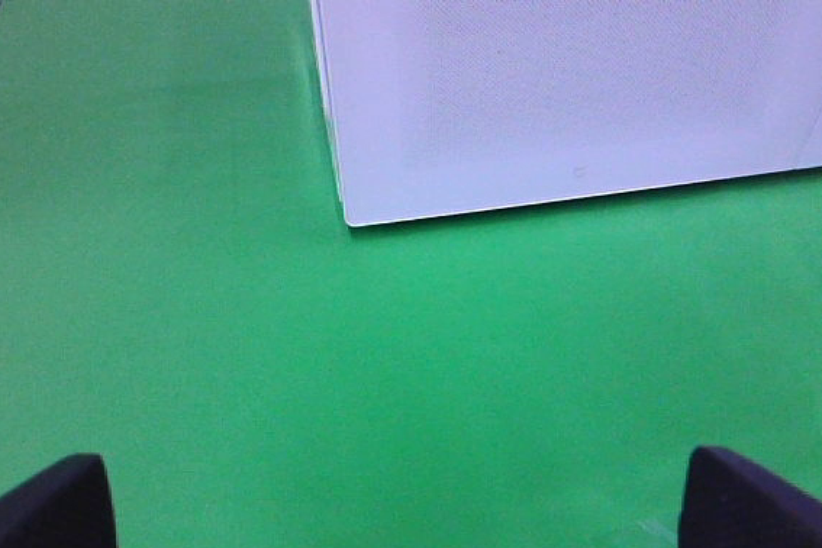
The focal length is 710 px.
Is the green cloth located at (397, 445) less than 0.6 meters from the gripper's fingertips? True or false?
true
